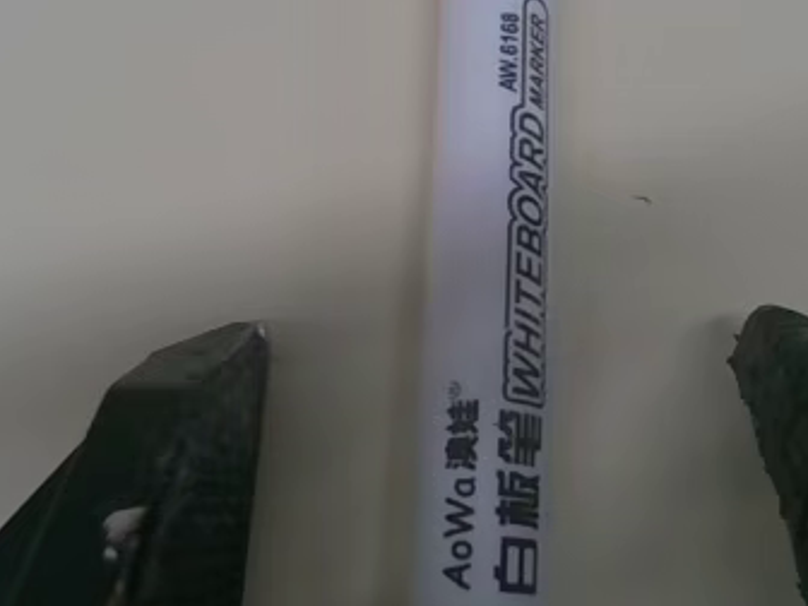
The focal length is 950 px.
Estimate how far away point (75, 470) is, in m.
0.070
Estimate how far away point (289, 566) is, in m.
0.100
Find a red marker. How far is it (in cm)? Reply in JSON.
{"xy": [489, 364], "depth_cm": 9.6}
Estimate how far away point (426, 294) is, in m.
0.102
